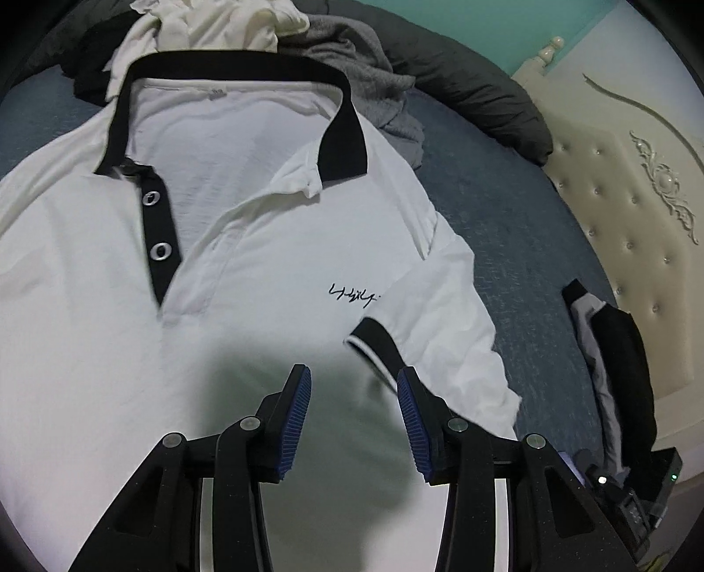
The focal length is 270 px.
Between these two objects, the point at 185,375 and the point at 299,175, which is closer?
the point at 185,375

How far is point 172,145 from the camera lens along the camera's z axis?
0.480 ft

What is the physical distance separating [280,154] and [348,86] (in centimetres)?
9.1

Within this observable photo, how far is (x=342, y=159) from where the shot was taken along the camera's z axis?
0.20 metres

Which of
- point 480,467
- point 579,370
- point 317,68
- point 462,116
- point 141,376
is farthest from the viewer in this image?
point 462,116

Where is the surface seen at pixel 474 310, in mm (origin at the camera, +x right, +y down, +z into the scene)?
(109, 9, 221)

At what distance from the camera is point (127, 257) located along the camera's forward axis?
120 mm

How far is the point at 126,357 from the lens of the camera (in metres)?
0.10

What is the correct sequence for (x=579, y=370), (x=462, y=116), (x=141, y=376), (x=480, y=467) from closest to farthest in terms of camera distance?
1. (x=480, y=467)
2. (x=141, y=376)
3. (x=579, y=370)
4. (x=462, y=116)

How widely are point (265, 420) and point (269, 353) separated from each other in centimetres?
6.3

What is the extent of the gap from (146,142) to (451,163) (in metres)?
0.43

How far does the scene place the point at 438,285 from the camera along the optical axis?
0.698 feet

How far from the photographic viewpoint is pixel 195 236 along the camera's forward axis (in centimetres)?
14.3

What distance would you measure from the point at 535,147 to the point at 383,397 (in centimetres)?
84.9

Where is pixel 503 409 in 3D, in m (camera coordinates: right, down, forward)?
(0.127, 0.091, 0.189)

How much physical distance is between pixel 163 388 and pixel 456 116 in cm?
75.4

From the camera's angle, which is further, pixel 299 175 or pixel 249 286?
pixel 299 175

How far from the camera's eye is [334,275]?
18.1 cm

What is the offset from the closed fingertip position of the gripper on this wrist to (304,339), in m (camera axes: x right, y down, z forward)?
(-0.026, -0.012, 0.025)

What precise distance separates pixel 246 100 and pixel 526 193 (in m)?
0.60

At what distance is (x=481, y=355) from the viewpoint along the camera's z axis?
0.664 ft

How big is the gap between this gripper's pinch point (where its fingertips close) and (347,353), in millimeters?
34

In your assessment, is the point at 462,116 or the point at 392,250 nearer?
the point at 392,250

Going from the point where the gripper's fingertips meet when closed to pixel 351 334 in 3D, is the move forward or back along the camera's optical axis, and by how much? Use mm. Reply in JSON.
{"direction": "forward", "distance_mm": 31}

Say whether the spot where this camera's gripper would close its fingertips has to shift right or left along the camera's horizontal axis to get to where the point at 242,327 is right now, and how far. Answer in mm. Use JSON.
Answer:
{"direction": "left", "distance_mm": 59}

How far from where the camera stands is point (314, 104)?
194mm

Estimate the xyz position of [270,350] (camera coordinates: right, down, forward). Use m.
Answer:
(-0.044, 0.027, 0.144)
